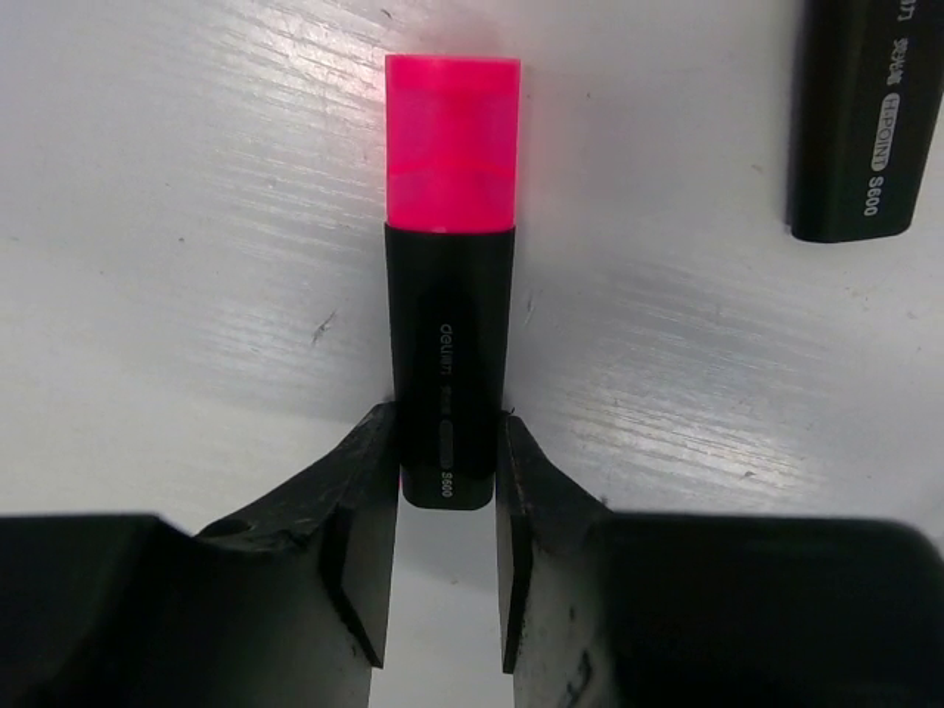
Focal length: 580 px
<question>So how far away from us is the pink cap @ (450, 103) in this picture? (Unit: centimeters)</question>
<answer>10.7 centimeters or so.</answer>
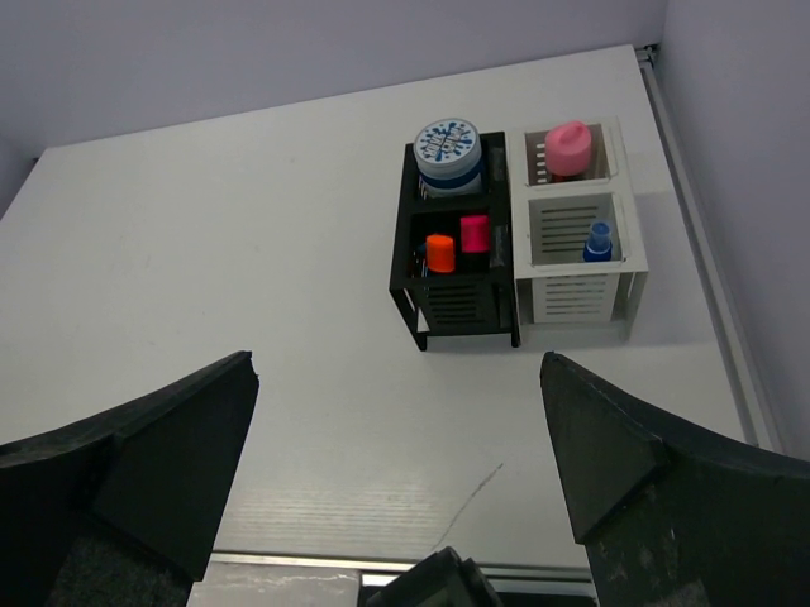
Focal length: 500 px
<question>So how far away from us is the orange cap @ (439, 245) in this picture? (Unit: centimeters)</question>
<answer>46.0 centimeters or so.</answer>
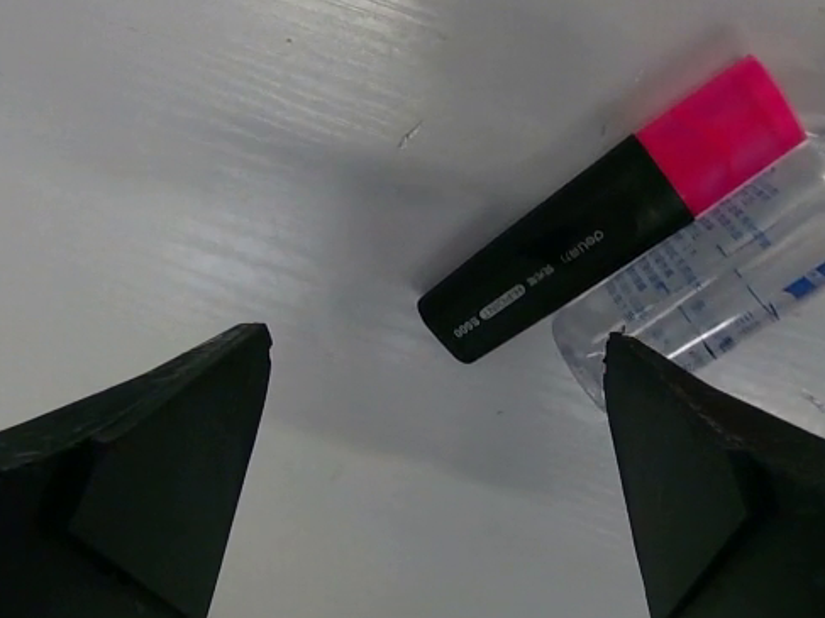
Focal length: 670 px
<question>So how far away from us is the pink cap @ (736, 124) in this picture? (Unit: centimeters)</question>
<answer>15.5 centimeters or so.</answer>
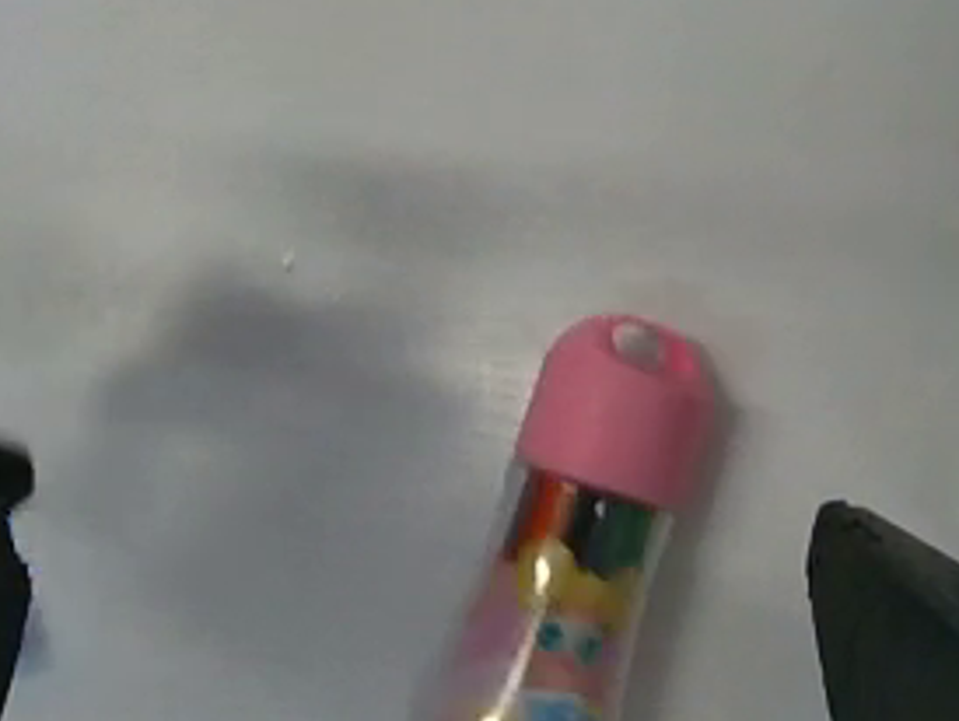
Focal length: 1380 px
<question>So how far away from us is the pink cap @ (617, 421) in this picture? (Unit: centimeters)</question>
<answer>31.6 centimeters or so.</answer>
